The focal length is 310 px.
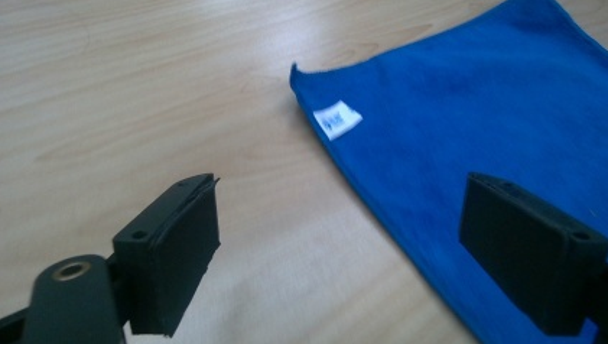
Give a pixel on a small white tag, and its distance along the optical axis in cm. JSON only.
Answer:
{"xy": [338, 120], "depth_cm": 21.2}

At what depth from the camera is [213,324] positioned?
0.141m

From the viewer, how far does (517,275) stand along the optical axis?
0.076m

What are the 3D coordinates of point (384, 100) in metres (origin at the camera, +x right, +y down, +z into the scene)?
(0.059, -0.052, 0.226)

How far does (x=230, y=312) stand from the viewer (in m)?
0.144

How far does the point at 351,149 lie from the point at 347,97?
0.151ft

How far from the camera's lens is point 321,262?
6.37 inches

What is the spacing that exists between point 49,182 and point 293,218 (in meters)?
0.133

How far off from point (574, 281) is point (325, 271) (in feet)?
0.360

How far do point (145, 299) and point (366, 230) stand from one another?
0.128 m

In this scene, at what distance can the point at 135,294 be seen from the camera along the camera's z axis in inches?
2.56

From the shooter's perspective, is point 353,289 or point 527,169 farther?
point 527,169

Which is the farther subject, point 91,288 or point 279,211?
point 279,211

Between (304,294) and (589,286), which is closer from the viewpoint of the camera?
(589,286)

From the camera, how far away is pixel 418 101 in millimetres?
227

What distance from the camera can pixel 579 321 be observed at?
0.066 metres

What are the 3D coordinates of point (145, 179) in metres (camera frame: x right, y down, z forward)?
(-0.089, 0.004, 0.176)

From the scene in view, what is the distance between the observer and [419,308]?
0.508 ft
